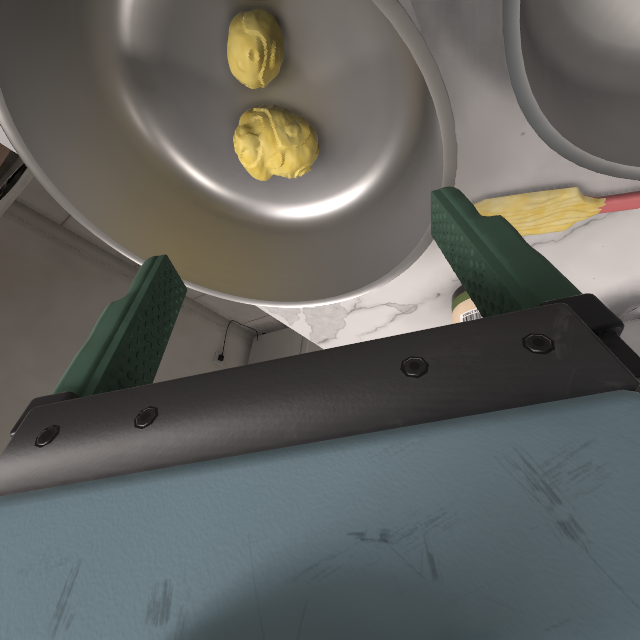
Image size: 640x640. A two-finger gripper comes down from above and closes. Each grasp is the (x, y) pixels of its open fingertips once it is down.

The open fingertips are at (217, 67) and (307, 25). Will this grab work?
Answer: Yes

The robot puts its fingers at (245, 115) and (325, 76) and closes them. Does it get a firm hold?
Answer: No

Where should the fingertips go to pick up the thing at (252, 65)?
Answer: [[213, 12], [297, 72]]

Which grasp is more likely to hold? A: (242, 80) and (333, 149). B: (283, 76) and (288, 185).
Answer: B

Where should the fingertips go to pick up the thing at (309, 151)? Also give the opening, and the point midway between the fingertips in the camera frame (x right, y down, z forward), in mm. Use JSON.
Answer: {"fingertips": [[230, 104], [319, 166]], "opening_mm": 78, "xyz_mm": [-32, -138, 265]}

